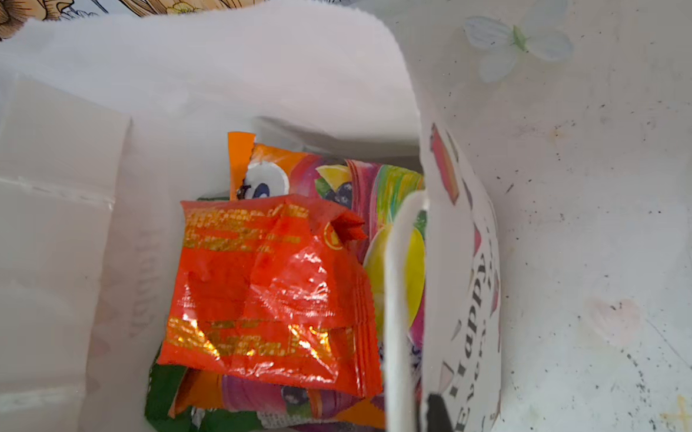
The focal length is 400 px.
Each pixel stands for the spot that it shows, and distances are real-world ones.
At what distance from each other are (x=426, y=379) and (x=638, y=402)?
246mm

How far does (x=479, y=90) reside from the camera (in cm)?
36.2

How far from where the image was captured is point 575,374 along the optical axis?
26.5 centimetres

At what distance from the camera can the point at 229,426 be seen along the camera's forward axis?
23.0cm

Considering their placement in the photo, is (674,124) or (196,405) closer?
(196,405)

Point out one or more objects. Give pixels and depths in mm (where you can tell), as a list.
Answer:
- orange-white packet (288, 170): 208 mm
- green packet (176, 425): 223 mm
- red-orange packet (270, 290): 171 mm
- white cord handle (397, 337)

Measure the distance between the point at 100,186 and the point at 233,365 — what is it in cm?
10.4

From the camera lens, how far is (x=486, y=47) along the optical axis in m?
0.369

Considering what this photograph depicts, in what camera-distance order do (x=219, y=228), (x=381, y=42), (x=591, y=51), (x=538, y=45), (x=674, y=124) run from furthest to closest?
(x=538, y=45) > (x=591, y=51) > (x=674, y=124) > (x=219, y=228) > (x=381, y=42)

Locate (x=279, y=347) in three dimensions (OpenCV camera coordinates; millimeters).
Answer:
(-24, 49, 170)

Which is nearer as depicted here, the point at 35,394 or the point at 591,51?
the point at 35,394

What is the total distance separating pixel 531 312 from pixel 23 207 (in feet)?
0.985

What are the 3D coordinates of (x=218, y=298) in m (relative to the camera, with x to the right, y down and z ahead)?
(-0.049, 0.031, 0.177)

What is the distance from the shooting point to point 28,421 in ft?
0.618

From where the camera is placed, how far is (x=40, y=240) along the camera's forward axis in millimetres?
193

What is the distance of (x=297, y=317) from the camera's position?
0.550 ft

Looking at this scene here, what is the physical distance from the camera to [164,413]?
221 millimetres

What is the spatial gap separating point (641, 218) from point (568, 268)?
2.55 inches
